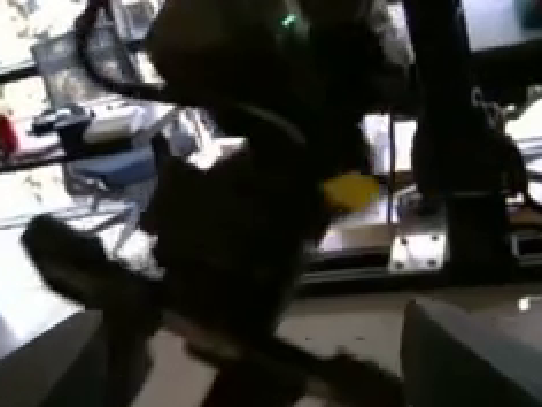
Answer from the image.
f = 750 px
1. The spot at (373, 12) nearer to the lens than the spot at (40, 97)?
Yes
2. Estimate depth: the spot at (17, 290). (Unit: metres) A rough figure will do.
3.2 metres.
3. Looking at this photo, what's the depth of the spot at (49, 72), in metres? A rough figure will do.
Maybe 3.6 metres.
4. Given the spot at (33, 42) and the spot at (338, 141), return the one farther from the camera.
The spot at (33, 42) sits farther back.
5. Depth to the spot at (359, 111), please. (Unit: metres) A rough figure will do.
It's roughly 0.4 metres from the lens.
